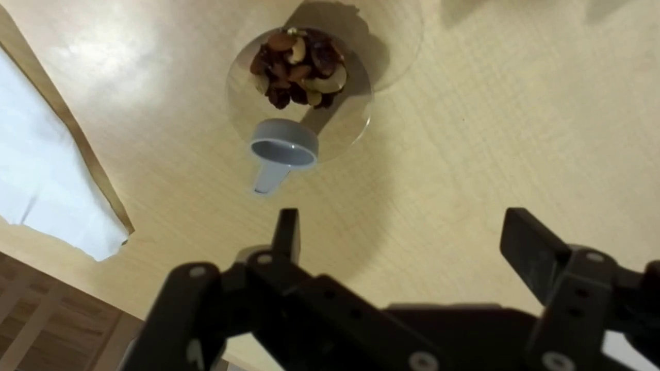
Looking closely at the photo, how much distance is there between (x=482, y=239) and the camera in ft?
1.347

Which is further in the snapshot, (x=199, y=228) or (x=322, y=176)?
(x=199, y=228)

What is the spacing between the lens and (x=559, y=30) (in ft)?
0.923

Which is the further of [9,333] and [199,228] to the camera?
[9,333]

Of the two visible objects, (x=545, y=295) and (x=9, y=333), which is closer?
(x=545, y=295)

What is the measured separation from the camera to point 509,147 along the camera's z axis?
0.342 meters

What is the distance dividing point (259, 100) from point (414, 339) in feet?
0.832

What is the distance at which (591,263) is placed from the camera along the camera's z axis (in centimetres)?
11.4

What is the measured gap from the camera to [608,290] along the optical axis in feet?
0.308

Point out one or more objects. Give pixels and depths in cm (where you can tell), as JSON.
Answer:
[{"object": "grey measuring spoon", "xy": [286, 142], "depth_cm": 21.2}, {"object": "glass cup", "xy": [355, 116]}]

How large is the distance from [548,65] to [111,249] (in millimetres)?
415

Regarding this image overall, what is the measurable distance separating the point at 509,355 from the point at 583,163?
345mm

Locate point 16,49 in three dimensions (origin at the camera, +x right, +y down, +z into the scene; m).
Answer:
(-0.221, -0.096, 0.265)

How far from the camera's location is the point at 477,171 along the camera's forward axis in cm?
35.6

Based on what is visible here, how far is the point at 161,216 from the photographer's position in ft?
1.187

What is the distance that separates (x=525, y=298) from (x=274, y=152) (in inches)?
15.86

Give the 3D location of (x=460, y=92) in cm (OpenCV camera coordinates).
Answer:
(10.4, -7.7, 30.7)

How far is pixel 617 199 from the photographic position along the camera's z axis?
38.7 centimetres
